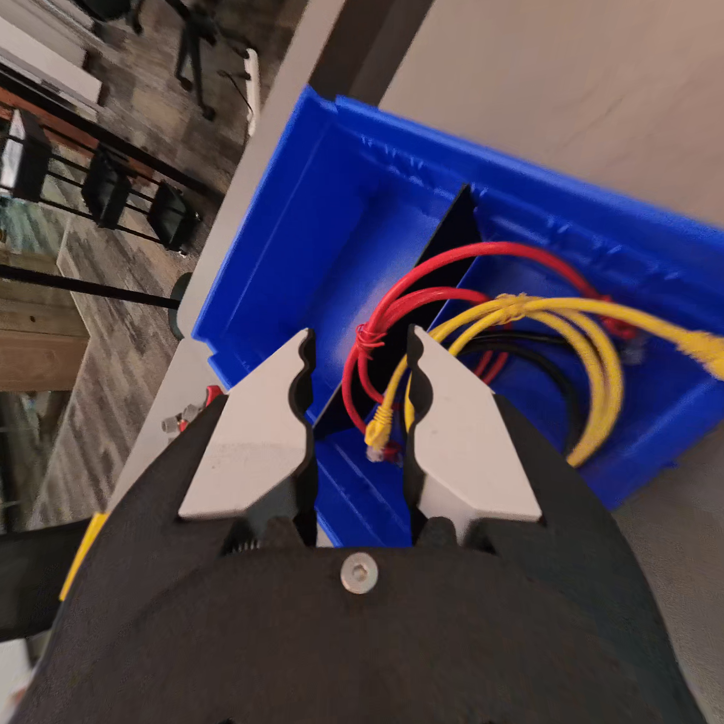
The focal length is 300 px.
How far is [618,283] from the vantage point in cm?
15.6

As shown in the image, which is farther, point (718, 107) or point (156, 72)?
point (156, 72)

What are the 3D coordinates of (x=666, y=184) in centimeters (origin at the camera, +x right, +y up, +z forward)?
(18.3, 10.7, 18.3)

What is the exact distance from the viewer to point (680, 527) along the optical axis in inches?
6.78

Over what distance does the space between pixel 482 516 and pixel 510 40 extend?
0.340 m

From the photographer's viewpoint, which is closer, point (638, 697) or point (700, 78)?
point (638, 697)

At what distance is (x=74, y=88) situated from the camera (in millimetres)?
2460

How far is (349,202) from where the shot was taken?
28.1 cm

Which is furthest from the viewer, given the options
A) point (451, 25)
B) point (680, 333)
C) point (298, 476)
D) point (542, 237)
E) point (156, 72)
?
point (156, 72)

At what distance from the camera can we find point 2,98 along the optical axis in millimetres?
1483

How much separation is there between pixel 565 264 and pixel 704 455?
0.439 feet

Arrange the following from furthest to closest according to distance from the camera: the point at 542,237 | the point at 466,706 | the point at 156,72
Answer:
the point at 156,72, the point at 542,237, the point at 466,706

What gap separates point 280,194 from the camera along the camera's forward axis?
0.791 feet

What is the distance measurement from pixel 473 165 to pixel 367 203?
16.0 centimetres

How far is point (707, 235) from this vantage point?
10.1 cm

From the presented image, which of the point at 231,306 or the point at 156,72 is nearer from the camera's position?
the point at 231,306

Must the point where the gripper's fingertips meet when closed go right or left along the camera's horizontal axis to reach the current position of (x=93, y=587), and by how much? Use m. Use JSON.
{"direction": "left", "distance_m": 0.045}

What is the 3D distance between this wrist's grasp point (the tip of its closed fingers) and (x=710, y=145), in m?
0.228

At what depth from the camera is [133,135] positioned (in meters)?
2.269

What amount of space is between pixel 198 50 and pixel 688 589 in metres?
2.428

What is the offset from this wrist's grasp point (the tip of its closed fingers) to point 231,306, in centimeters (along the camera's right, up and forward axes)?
(-11.8, 3.4, 12.1)

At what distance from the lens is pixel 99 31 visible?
2.745 metres

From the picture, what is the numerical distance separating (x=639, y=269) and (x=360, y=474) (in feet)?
0.657

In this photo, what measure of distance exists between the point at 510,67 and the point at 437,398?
292mm

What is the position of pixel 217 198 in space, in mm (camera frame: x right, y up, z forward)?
(-777, 881, 1637)

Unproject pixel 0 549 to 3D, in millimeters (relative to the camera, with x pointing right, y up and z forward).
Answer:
(-903, -468, 759)

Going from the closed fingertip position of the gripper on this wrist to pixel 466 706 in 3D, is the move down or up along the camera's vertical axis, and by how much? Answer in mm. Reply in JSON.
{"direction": "down", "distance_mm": 58}
